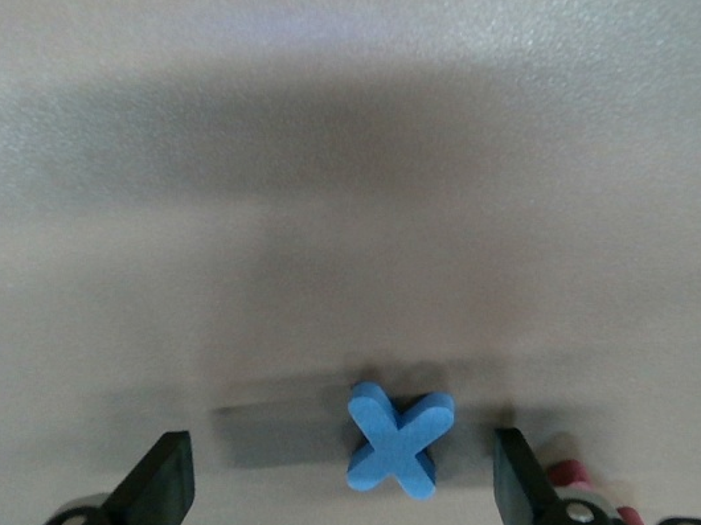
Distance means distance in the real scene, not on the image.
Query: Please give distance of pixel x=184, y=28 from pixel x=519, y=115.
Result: 8.0 centimeters.
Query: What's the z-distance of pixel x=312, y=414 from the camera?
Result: 15.1 centimeters.
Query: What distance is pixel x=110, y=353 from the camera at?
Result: 15.1 centimeters.
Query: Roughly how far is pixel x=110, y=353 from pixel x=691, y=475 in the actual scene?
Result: 17.0 centimeters.
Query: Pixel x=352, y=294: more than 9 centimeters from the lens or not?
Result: Yes.
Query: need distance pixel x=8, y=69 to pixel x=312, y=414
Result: 11.9 centimeters.
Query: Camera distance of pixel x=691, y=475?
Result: 14.1 centimeters.
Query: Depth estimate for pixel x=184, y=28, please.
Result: 11.9 centimeters.
